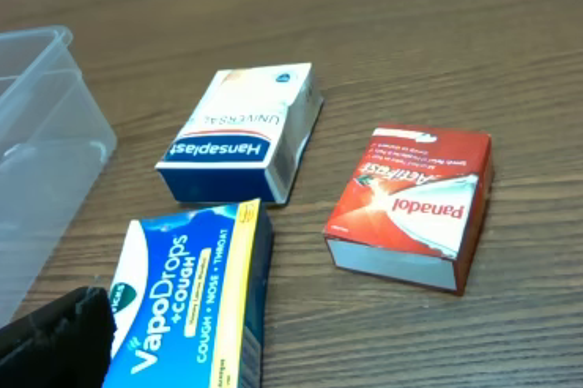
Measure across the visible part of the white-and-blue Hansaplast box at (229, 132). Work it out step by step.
Actual size ≈ 8.9 cm
Edges: (179, 132), (311, 134)
Size in pixels = √((311 - 179)² + (134 - 132)²) = 132 px
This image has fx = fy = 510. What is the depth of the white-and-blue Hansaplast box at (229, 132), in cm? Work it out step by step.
Distance from the camera = focal length · actual size / size in pixels = 510 · 8.9 / 132 = 34.4 cm
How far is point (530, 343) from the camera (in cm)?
23.1
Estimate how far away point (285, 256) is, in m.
0.296
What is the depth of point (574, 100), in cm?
34.3
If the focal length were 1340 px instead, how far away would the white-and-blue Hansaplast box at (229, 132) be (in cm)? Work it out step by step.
Distance from the camera = focal length · actual size / size in pixels = 1340 · 8.9 / 132 = 90.3 cm
